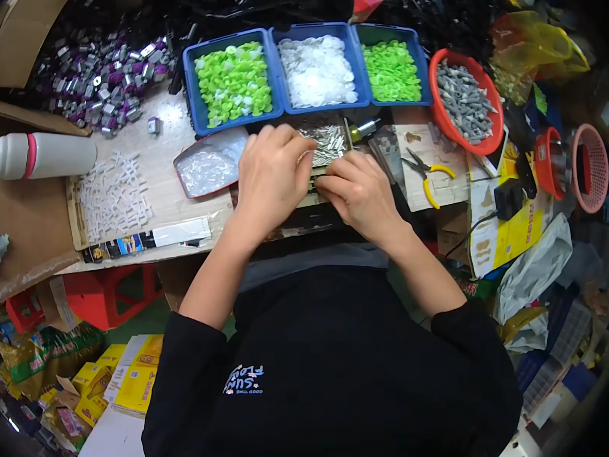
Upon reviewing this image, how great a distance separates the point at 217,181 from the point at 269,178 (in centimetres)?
13.7

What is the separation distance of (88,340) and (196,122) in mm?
1688

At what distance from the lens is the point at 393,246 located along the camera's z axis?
27.4 cm

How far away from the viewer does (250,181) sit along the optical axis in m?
0.233

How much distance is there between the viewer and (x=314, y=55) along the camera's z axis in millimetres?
271

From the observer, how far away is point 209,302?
0.257 m

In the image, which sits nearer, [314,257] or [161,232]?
[161,232]

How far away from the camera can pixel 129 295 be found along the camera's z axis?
690 millimetres

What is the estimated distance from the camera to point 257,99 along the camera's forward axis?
0.922 feet

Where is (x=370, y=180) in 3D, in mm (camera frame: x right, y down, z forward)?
(75, -53, 251)

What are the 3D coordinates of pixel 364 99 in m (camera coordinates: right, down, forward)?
(0.088, -0.180, 0.285)

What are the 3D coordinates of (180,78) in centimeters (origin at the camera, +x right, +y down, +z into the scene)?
(-18.0, -22.4, 25.7)

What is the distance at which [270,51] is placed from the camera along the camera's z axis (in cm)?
24.4

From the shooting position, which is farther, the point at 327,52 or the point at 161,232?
the point at 161,232

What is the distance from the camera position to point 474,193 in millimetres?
375

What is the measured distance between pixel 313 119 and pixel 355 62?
0.358 ft

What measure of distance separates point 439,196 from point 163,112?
503 millimetres

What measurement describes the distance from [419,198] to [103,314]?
102.4cm

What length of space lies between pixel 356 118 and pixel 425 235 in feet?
3.232

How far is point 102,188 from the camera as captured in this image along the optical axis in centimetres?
29.4
